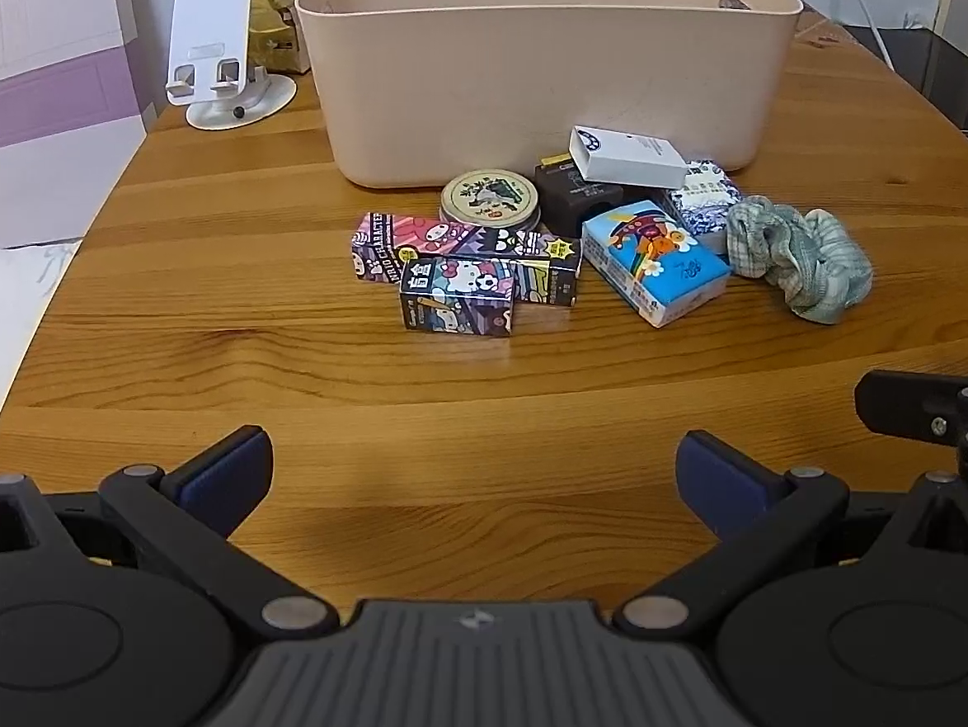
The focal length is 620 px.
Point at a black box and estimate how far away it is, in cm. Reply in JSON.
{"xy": [571, 198], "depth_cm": 30.8}
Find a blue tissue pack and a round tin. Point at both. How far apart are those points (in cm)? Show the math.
Blue tissue pack: pixel (654, 256), depth ≈ 28.9 cm
Round tin: pixel (491, 198), depth ≈ 32.7 cm
Difference across the image ≈ 8.5 cm
Depth difference = 32.7 − 28.9 = 3.8 cm
Distance = √(difference across the image² + depth difference²) = √(8.5² + 3.8²) = 9.3 cm
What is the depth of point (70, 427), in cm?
24.7
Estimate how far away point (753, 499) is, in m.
0.10
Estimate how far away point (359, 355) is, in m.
0.28
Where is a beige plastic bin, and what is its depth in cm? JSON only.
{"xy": [542, 78], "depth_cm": 30.3}
